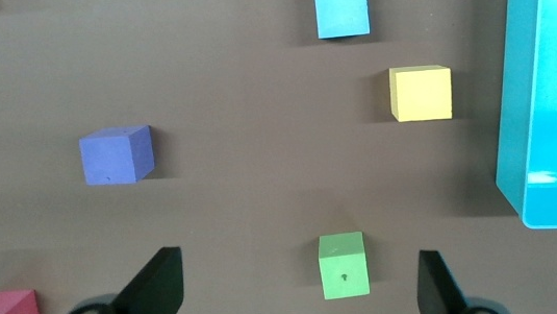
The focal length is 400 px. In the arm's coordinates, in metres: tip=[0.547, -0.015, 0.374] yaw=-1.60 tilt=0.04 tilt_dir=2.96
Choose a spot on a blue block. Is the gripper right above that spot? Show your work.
Blue block: pixel (116, 154)
Spot straight below the gripper: (321, 112)
Offset right in the image ≈ -0.250 m
Offset up in the image ≈ -0.039 m
Image right, in the arm's axes = (cos(yaw), sin(yaw)) = (cos(-1.60), sin(-1.60)) = (-0.029, -1.000)
Image up, in the arm's axes = (-sin(yaw), cos(yaw)) = (1.000, -0.029)
Move = offset right × image right + offset up × image up = -0.250 × (-0.029, -1.000) + (-0.039) × (1.000, -0.029) = (-0.032, 0.251) m
New position = tip + move = (0.547, -0.015) + (-0.032, 0.251) = (0.515, 0.236) m
Distance to move = √((-0.032)² + 0.251²) = 0.253 m
Lined up (within 0.02 m)? 0.253 ≥ 0.02, so no
